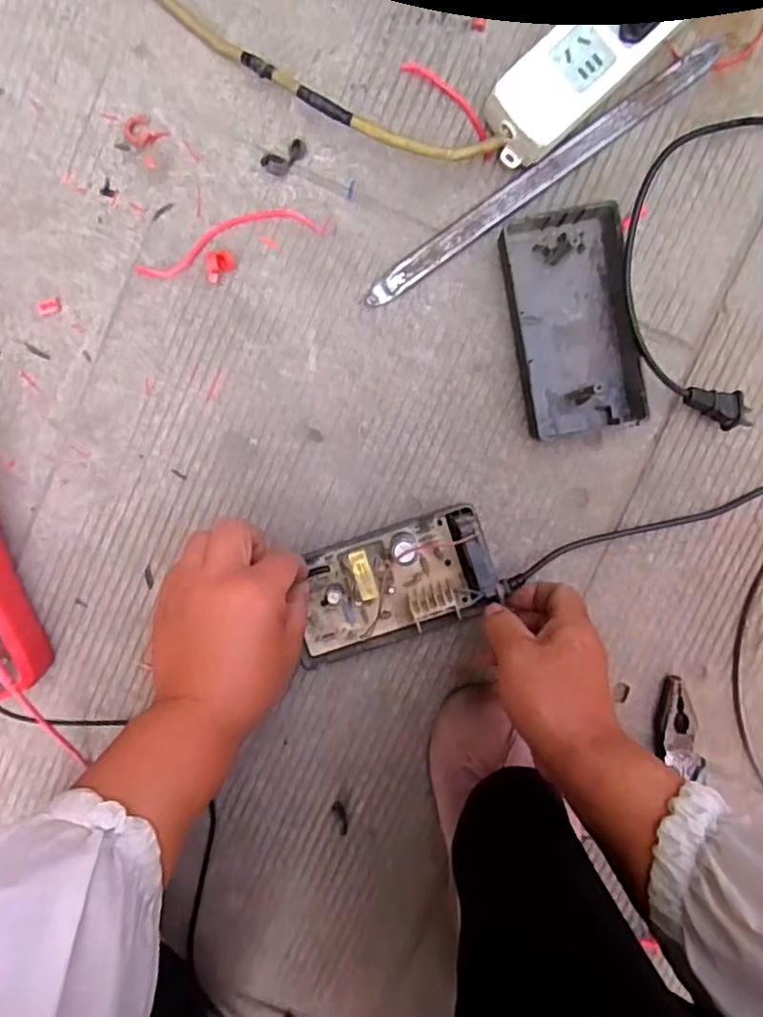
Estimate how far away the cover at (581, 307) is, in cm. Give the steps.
Edge pixels: (556, 210), (590, 432)
Actual size ≈ 16.0 cm
Size in the image = sqrt((590 - 556)^2 + (432 - 210)^2) = 225 px
Focal length ≈ 620 px
Depth = focal length * actual size / size in the image = 620 * 16.0 / 225 = 44.1 cm
